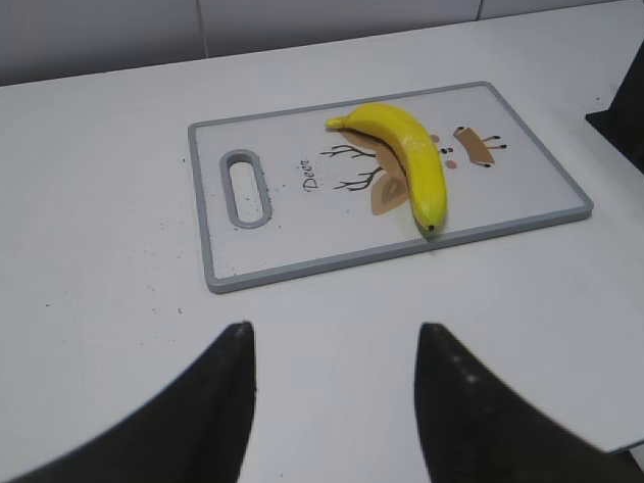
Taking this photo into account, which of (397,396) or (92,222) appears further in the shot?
(92,222)

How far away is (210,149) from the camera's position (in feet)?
1.678

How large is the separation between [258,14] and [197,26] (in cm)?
7.8

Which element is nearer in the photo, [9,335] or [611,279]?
[9,335]

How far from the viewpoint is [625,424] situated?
0.344 metres

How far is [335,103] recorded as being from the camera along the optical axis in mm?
559

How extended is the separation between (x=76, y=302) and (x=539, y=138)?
0.470 meters

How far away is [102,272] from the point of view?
41.8 cm

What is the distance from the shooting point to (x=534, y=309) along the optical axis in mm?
399

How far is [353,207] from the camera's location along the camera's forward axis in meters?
0.458

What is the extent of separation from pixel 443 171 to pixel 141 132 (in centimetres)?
31.7

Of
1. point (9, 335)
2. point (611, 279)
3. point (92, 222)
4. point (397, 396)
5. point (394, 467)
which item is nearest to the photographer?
point (394, 467)

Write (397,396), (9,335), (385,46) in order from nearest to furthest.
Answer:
(397,396)
(9,335)
(385,46)

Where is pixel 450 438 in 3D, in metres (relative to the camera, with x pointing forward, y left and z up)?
(0.088, -0.022, -0.034)

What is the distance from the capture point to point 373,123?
1.645ft

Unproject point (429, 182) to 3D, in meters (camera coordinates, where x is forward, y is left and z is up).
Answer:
(0.441, -0.095, 0.052)

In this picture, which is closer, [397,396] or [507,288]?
[397,396]

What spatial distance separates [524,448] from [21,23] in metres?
0.686

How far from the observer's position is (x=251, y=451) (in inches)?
12.97

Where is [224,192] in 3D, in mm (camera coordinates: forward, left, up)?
(472, 92, 46)

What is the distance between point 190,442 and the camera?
7.2 centimetres

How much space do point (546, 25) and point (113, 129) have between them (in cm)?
58.2

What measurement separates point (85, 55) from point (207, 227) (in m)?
0.339
